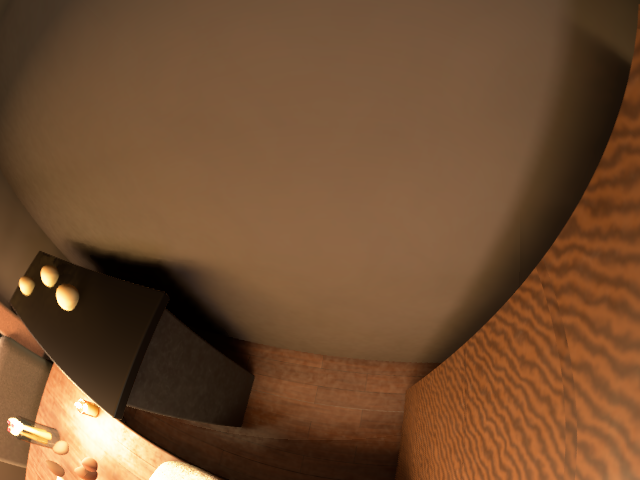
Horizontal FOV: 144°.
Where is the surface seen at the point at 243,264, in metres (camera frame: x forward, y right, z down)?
(1.032, -0.320, 0.102)

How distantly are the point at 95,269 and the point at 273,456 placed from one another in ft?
7.219

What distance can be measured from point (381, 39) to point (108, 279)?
1.323 metres

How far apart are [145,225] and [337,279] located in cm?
88.5

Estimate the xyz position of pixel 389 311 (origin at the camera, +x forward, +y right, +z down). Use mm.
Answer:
(1120, 322, 331)

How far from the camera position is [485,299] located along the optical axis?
92.7cm

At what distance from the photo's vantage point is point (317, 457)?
1.314 meters

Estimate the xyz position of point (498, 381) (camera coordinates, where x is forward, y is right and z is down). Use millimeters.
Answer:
(469, 456, 361)

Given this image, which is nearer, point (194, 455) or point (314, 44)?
point (314, 44)

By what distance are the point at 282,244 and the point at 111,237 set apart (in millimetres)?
1120

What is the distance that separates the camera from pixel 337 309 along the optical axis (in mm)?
1187

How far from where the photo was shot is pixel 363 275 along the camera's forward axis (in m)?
0.934

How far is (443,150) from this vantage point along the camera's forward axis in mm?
512

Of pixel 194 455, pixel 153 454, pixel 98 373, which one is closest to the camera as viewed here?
pixel 98 373

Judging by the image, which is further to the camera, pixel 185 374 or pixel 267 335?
pixel 267 335

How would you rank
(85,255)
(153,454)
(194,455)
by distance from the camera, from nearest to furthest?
(153,454) < (194,455) < (85,255)

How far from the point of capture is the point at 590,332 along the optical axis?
0.214 m

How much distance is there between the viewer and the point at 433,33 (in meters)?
0.328

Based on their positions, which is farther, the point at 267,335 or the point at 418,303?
the point at 267,335

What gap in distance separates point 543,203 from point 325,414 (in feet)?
5.873

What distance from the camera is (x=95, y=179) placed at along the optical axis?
0.789m

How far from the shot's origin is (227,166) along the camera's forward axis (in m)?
0.660

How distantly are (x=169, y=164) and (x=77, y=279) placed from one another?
3.090 ft
